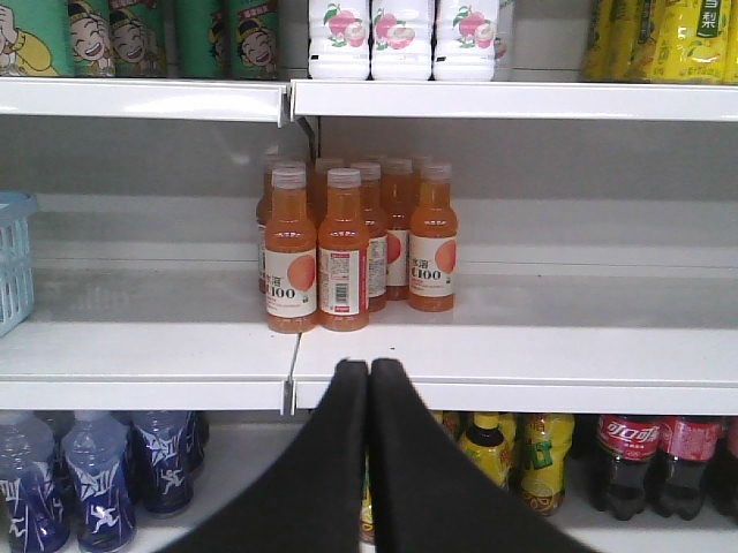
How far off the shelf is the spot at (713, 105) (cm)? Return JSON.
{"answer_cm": 28.3}
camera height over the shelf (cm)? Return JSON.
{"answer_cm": 31.3}
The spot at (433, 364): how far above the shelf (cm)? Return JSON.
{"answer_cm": 0.0}
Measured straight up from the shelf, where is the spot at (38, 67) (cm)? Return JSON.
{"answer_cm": 30.1}
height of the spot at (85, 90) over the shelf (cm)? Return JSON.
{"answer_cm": 28.4}
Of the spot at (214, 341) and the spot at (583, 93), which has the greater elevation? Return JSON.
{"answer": "spot at (583, 93)"}
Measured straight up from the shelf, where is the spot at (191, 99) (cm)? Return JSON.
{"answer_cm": 27.9}
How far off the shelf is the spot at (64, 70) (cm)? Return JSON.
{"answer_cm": 29.9}
